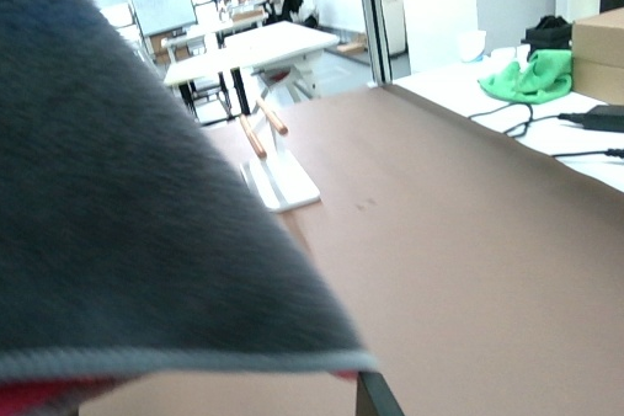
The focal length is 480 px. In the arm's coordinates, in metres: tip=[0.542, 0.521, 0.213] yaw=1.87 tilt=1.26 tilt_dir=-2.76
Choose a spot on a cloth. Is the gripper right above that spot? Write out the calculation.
Cloth: at (41, 158)
Going straight down, the gripper lands at: (221, 381)
Error right in the image ~ -0.018 m
Error up in the image ~ -0.013 m (measured in the arm's xy plane; from this camera angle, the point appears above the landing spot)
Image right, in the arm's axes = (cos(yaw), sin(yaw)) = (cos(1.87), sin(1.87)) = (-0.295, 0.956)
Image up, in the arm's axes = (-sin(yaw), cos(yaw)) = (-0.956, -0.295)
Move = error right * image right + error up * image up = -0.018 * (-0.295, 0.956) + (-0.013) * (-0.956, -0.295) = (0.018, -0.013) m
Goal = tip + move = (0.542, 0.521) + (0.018, -0.013) = (0.560, 0.508) m
Length of the move = sqrt(0.018**2 + (-0.013)**2) = 0.022 m
Lined up (within 0.02 m)? 0.022 >= 0.02, so no
